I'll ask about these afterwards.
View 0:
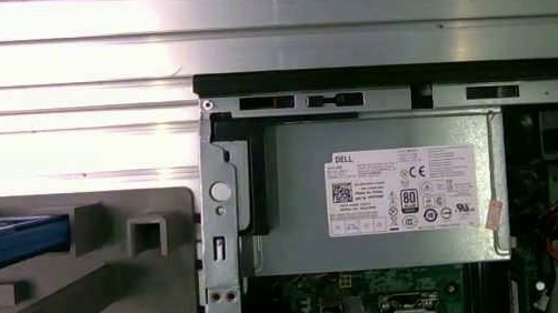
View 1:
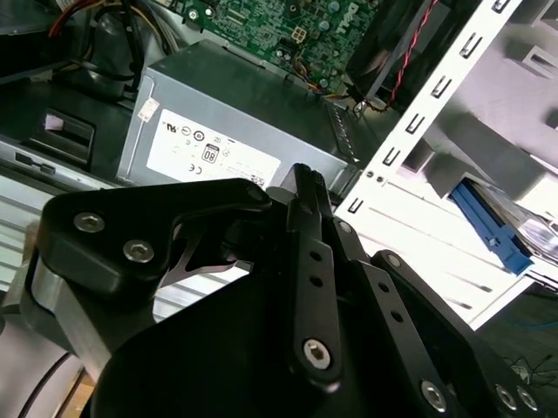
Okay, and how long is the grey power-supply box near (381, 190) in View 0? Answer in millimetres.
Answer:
The length of the grey power-supply box near (381, 190) in View 0 is about 117 mm.
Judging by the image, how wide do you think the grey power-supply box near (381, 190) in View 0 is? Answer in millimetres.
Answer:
The grey power-supply box near (381, 190) in View 0 measures 78 mm across.
